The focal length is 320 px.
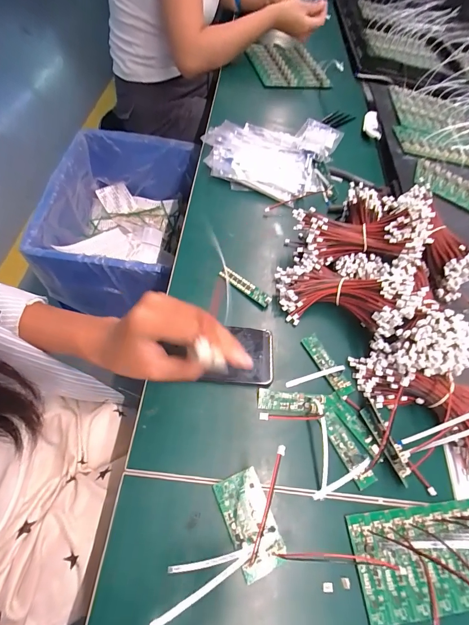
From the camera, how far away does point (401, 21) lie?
0.837 meters

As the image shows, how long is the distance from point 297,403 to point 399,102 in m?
0.693

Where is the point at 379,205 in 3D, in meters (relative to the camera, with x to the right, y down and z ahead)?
(0.208, -0.153, 0.458)

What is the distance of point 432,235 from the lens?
427mm

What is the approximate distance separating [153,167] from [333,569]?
33.93 inches

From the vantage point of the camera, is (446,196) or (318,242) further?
(446,196)

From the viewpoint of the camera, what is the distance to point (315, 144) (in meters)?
0.567

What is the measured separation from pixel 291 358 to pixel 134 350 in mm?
213

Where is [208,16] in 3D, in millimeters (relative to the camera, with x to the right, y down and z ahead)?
(-61, -709, 762)

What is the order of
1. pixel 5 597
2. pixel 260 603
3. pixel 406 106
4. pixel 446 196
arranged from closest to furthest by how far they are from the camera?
pixel 260 603
pixel 5 597
pixel 446 196
pixel 406 106

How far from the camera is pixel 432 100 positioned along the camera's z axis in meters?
0.720

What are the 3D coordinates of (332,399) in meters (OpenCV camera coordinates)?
(0.114, 0.102, 0.372)

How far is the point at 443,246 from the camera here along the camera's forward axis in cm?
42.4

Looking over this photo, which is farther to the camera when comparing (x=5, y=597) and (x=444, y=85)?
(x=444, y=85)

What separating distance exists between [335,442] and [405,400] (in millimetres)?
99

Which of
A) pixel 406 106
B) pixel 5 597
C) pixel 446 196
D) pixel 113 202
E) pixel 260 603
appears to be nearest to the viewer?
pixel 260 603

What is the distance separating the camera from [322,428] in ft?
1.170

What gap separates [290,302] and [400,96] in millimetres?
609

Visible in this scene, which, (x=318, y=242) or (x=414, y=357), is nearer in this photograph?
(x=414, y=357)

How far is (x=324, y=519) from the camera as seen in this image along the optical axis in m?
0.316

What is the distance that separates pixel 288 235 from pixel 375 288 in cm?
16.5

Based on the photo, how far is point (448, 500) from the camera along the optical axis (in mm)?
335

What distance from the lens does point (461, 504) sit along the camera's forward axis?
1.089ft
